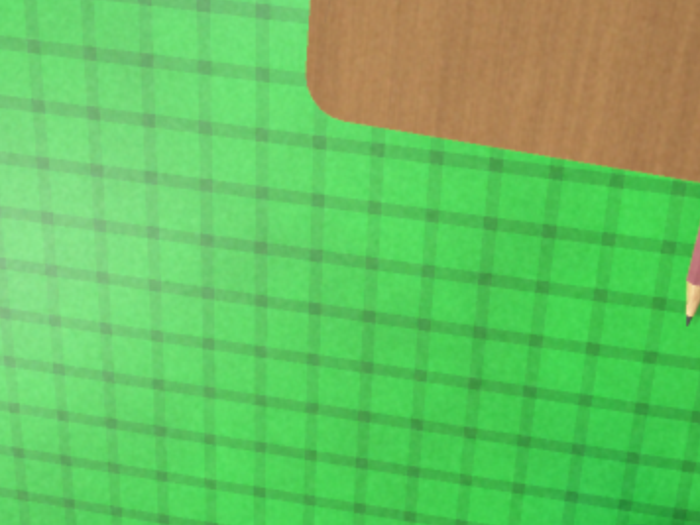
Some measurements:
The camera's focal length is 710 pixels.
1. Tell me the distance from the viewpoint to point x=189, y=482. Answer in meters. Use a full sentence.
The depth of point x=189, y=482 is 0.334 m.
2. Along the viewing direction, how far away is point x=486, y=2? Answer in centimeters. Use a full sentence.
The range from the camera to point x=486, y=2 is 23.0 cm.
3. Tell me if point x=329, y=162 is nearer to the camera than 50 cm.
yes
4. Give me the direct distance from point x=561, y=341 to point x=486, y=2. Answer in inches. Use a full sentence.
Going straight from point x=561, y=341 to point x=486, y=2 covers 4.9 in.
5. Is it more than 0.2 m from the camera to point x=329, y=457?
yes
